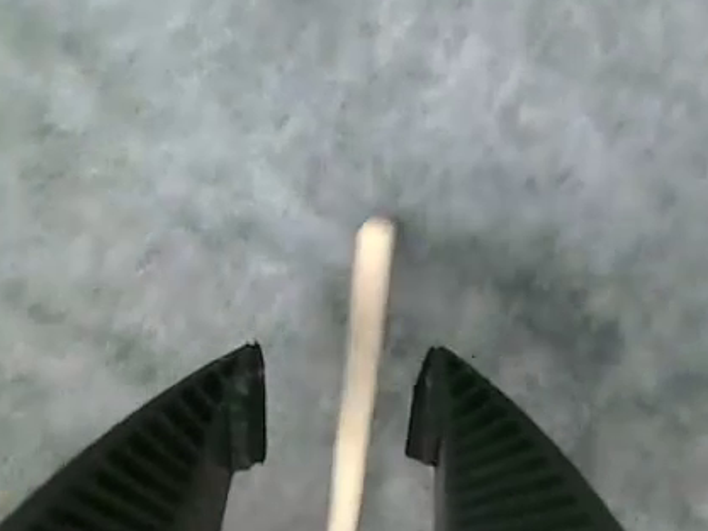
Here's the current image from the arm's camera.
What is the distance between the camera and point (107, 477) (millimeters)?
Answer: 96 millimeters.
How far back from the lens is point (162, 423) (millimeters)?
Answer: 108 millimeters.
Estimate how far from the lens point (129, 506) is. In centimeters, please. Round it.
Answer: 9 centimeters.
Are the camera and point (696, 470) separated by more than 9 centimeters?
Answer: Yes.
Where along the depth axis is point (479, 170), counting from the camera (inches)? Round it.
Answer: 6 inches.
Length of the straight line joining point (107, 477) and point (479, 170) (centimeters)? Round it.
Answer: 9 centimeters.
